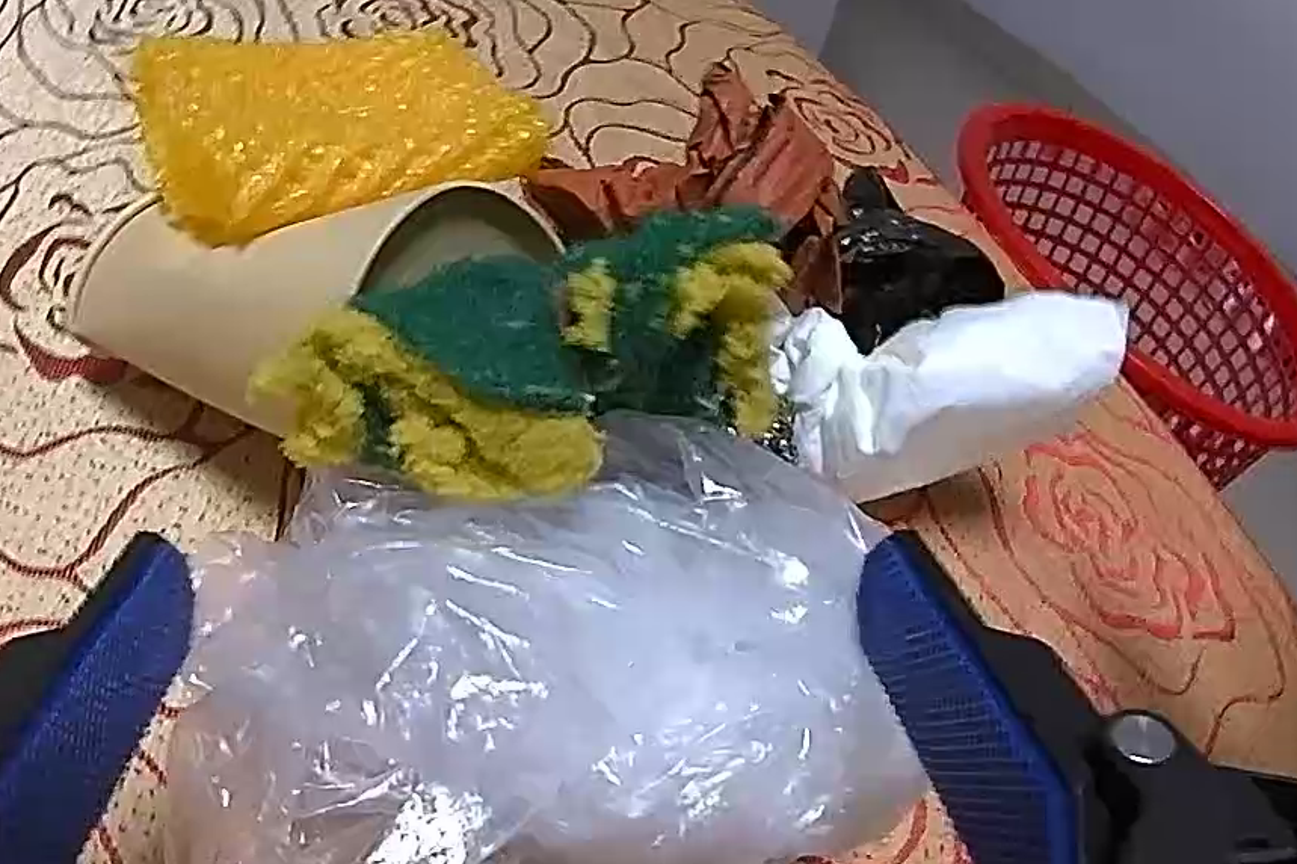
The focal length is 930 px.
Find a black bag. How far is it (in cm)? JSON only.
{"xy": [897, 265], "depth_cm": 19.8}
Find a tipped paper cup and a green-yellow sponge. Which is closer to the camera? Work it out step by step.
Tipped paper cup: pixel (248, 277), depth ≈ 14.6 cm
Green-yellow sponge: pixel (520, 354), depth ≈ 11.1 cm
Depths: 11.1 < 14.6
Closer to the camera: green-yellow sponge
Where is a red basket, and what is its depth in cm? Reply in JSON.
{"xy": [1155, 277], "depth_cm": 40.0}
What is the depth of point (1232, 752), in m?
0.159
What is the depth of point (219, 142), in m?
0.153
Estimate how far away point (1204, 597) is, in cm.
19.3
